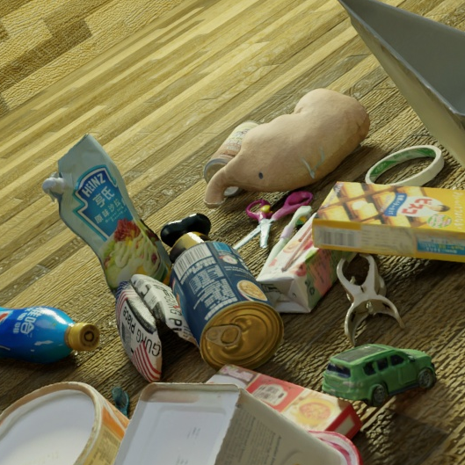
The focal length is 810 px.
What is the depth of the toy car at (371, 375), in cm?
57.8
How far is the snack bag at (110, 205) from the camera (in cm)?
89.2
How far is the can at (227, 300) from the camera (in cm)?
72.7
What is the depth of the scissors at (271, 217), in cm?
93.0
